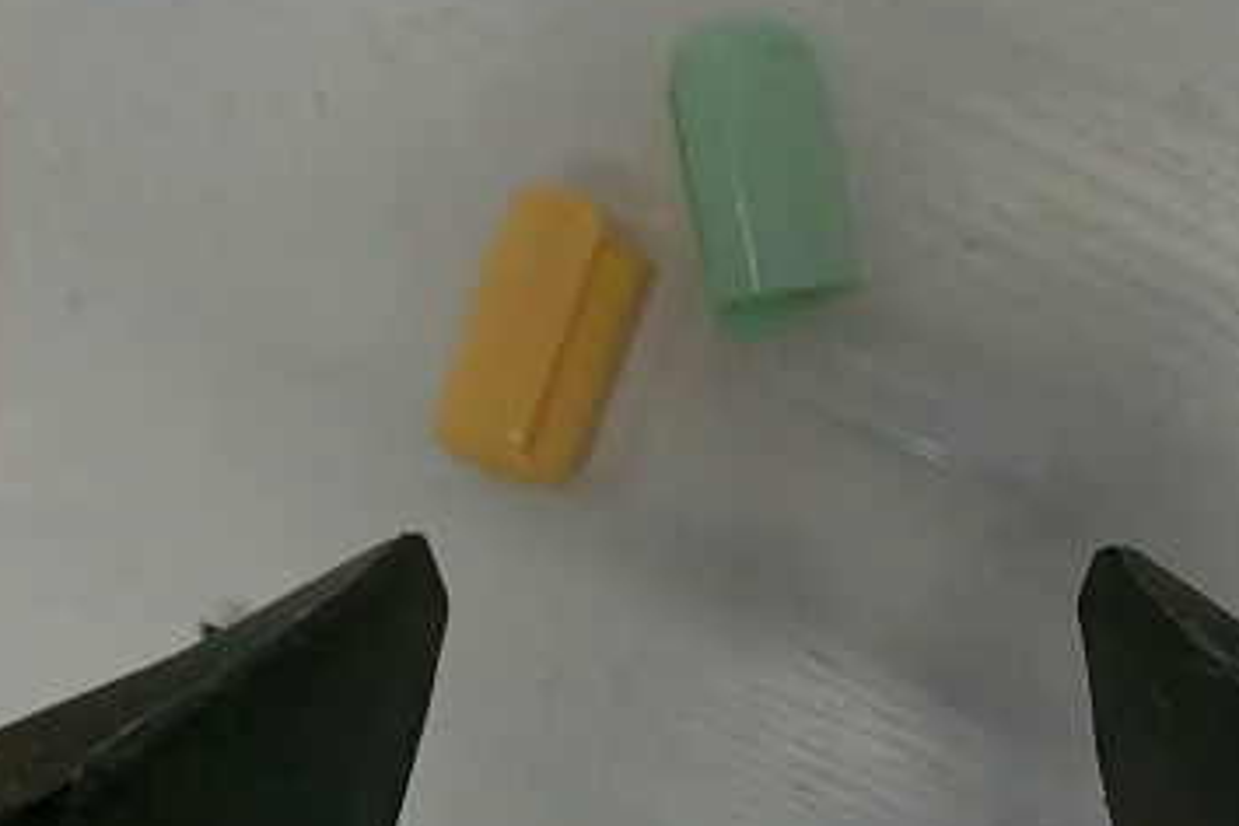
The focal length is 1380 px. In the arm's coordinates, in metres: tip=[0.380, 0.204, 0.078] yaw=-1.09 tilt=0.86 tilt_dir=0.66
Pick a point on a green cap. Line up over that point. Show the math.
Green cap: at (764, 173)
Spot straight below the gripper: (858, 510)
Error right in the picture ≈ -0.012 m
Error up in the picture ≈ 0.049 m
Picture right, in the arm's axes = (cos(yaw), sin(yaw)) = (cos(-1.09), sin(-1.09)) = (0.462, -0.887)
Picture up, in the arm's axes = (-sin(yaw), cos(yaw)) = (0.887, 0.462)
Move = error right × picture right + error up × picture up = -0.012 × (0.462, -0.887) + 0.049 × (0.887, 0.462) = (0.038, 0.033) m
Goal = tip + move = (0.380, 0.204) + (0.038, 0.033) = (0.418, 0.237) m
Distance to move = √(0.038² + 0.033²) = 0.050 m
Already lined up (within 0.02 m)? 0.050 ≥ 0.02, so no
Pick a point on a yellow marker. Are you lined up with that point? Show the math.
Yellow marker: at (561, 278)
Spot straight below the gripper: (858, 510)
Error right in the picture ≈ -0.042 m
Error up in the picture ≈ 0.034 m
Picture right, in the arm's axes = (cos(yaw), sin(yaw)) = (cos(-1.09), sin(-1.09)) = (0.462, -0.887)
Picture up, in the arm's axes = (-sin(yaw), cos(yaw)) = (0.887, 0.462)
Move = error right × picture right + error up × picture up = -0.042 × (0.462, -0.887) + 0.034 × (0.887, 0.462) = (0.011, 0.053) m
Goal = tip + move = (0.380, 0.204) + (0.011, 0.053) = (0.391, 0.257) m
Distance to move = √(0.011² + 0.053²) = 0.054 m
Lined up (within 0.02 m)? 0.054 ≥ 0.02, so no
